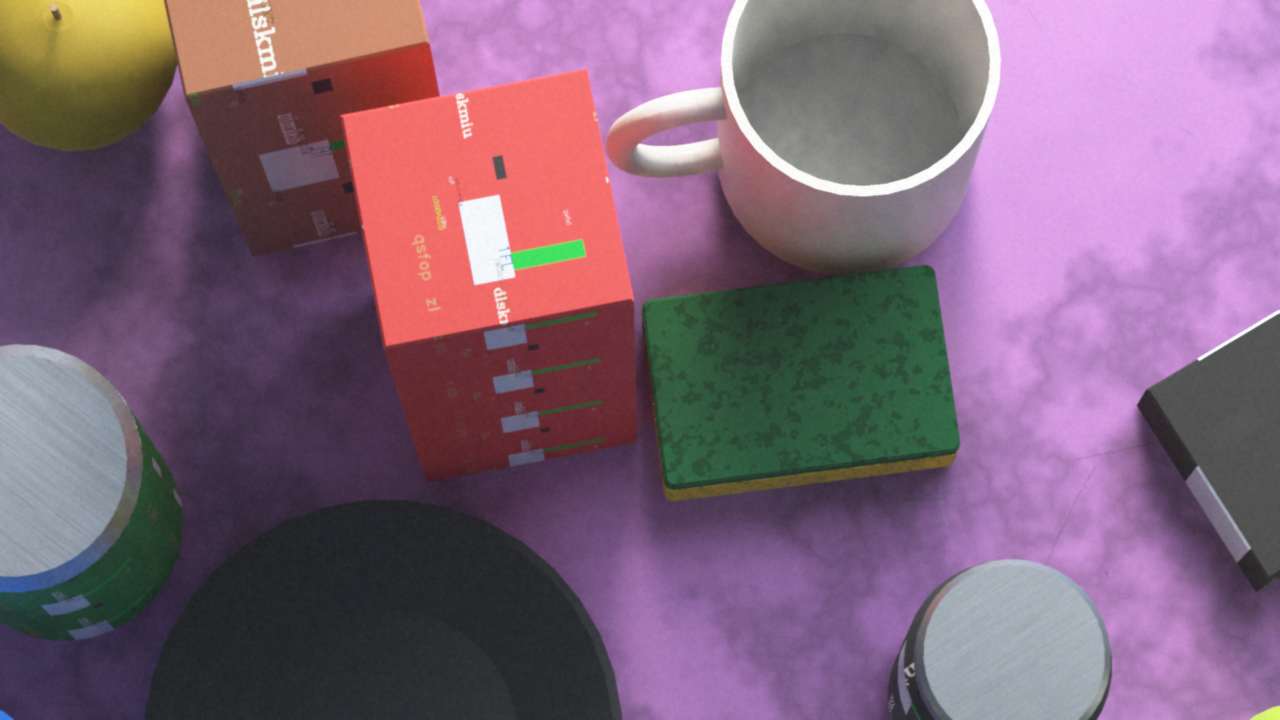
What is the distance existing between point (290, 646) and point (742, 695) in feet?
0.472

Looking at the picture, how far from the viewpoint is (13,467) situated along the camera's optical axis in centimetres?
114.2

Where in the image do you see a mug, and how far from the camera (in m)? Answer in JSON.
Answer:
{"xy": [835, 125], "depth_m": 1.272}

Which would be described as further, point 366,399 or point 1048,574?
point 366,399

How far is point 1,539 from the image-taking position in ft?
3.732

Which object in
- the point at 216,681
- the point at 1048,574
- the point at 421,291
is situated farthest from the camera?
the point at 216,681

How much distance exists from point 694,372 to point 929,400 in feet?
0.244

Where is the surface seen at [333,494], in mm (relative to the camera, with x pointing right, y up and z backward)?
(-98, -43, -1252)

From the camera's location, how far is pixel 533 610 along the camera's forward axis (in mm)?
1228

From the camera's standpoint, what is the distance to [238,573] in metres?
1.226

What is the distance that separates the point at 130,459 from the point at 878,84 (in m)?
0.288

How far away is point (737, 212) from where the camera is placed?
1263mm

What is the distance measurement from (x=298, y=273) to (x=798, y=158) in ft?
0.546

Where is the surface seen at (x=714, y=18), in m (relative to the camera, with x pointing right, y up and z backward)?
(0.024, 0.112, -1.284)

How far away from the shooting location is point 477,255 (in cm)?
105.9

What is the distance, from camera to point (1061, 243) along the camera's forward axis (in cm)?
126.8

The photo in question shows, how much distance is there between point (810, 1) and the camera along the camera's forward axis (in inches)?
48.74

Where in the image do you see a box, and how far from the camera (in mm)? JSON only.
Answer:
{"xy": [498, 273], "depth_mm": 1058}

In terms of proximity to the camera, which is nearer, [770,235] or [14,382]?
[14,382]
